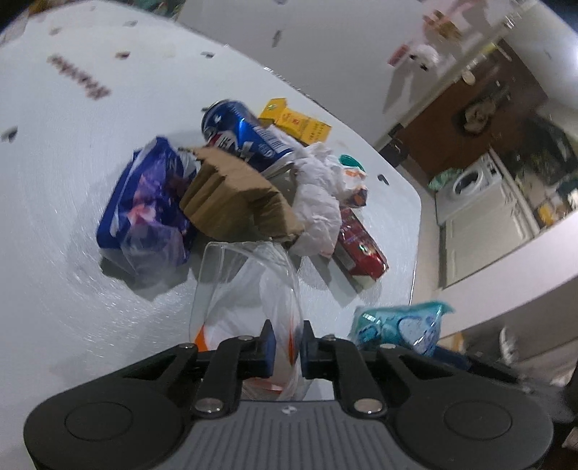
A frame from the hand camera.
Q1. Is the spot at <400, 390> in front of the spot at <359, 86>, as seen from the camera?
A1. Yes.

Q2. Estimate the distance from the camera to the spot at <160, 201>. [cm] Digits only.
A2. 18.5

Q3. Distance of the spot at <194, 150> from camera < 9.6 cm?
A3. No.

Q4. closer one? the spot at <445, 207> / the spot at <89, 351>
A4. spot at <89, 351>

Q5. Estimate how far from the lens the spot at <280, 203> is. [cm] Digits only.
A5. 21.2

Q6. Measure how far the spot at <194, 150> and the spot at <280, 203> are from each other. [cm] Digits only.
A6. 8.6

